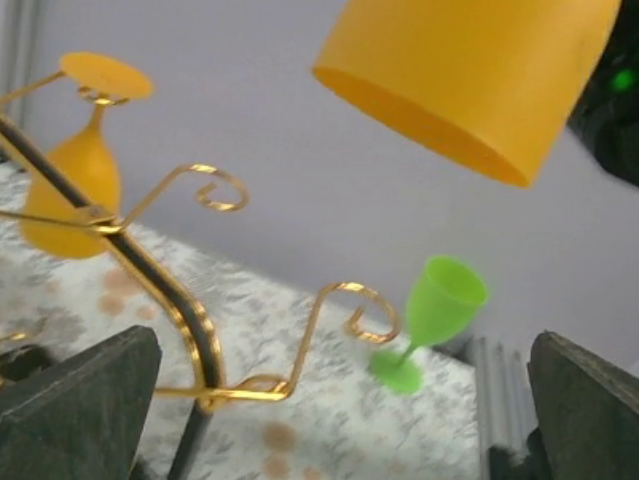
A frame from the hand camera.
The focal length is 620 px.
Of the two, the spot at (357, 389) and the spot at (273, 450), which one is farther back?
The spot at (357, 389)
camera to the spot at (163, 31) distance pls
78.4 centimetres
Determine the distance from the spot at (174, 152) to the spot at (330, 228).
24.0 centimetres
Work out how far the spot at (599, 26) is from the camera's viewpoint.
17.4 centimetres
